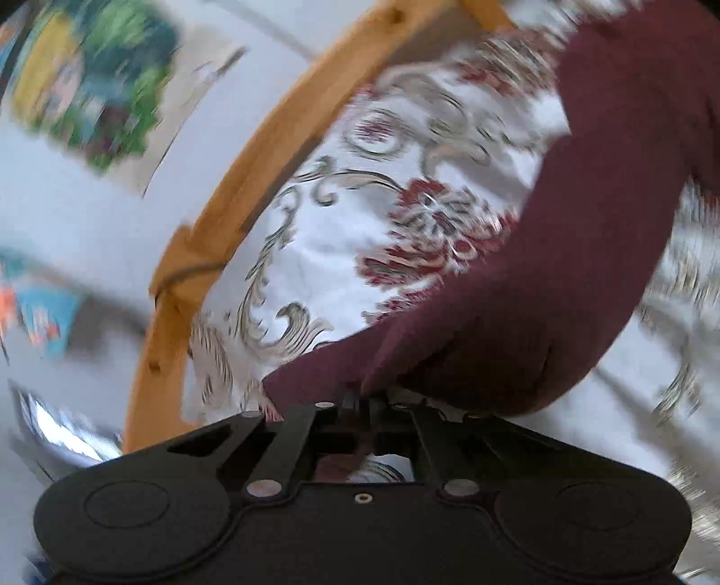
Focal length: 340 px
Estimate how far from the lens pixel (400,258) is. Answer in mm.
roughly 243 mm
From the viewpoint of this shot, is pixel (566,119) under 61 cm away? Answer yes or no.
yes
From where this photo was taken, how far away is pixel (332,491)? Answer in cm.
roughly 6.1 cm
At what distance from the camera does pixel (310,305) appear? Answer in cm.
roughly 24.5 cm
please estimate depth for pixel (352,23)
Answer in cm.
roughly 32.4 cm
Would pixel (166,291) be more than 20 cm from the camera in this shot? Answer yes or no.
yes
